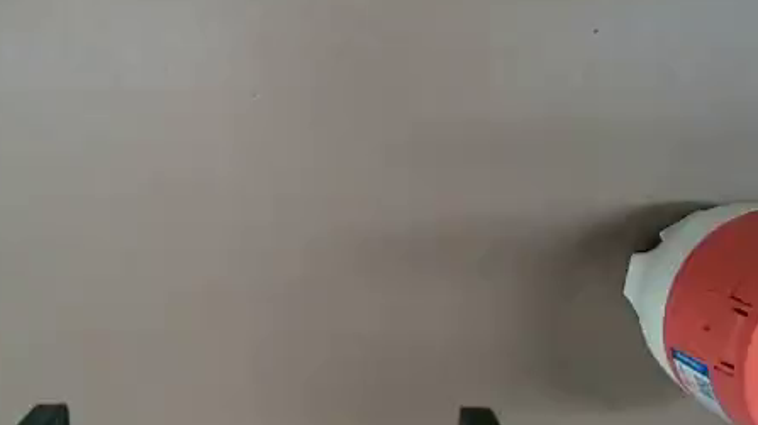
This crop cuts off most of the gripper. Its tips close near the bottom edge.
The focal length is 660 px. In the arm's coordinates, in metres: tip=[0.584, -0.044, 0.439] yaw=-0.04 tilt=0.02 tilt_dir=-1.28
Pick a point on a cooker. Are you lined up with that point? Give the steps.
Cooker: at (757, 356)
Going straight down, the gripper lands at: (299, 189)
Offset right in the picture ~ 0.304 m
Offset up in the picture ~ -0.089 m
Picture right, in the arm's axes = (cos(yaw), sin(yaw)) = (cos(-0.04), sin(-0.04)) = (0.999, -0.040)
Picture up, in the arm's axes = (-sin(yaw), cos(yaw)) = (0.040, 0.999)
Move = offset right * picture right + offset up * picture up = 0.304 * (0.999, -0.040) + (-0.089) * (0.040, 0.999) = (0.300, -0.101) m
Target = tip + move = (0.584, -0.044) + (0.300, -0.101) = (0.884, -0.145) m
Length of the move = sqrt(0.300**2 + (-0.101)**2) = 0.317 m
Lined up (within 0.02 m)? 0.317 >= 0.02, so no
